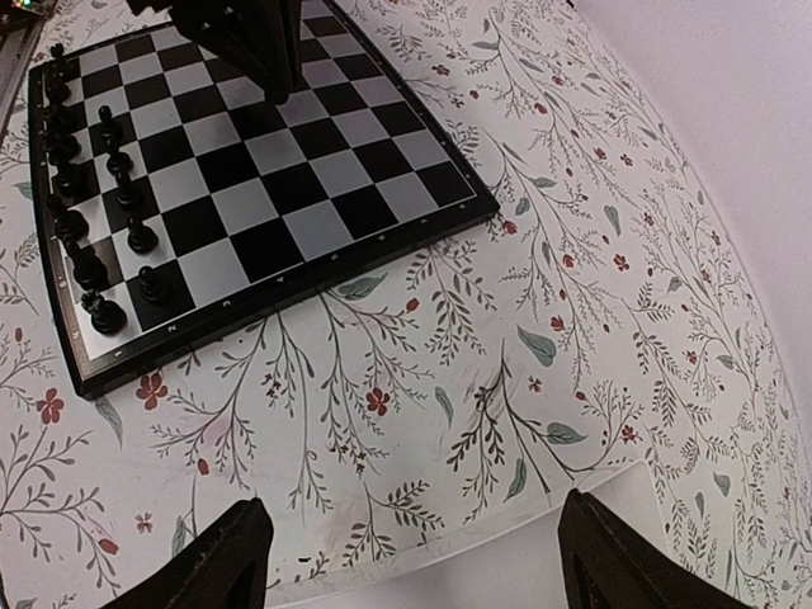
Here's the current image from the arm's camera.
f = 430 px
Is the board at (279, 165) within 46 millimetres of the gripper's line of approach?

No

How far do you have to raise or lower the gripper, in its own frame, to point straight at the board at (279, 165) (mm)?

The gripper's vertical error to the board at (279, 165), expressed in its own frame, is 57 millimetres up.

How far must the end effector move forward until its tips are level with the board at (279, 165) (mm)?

The approach depth from the fingertips to the board at (279, 165) is about 199 millimetres.

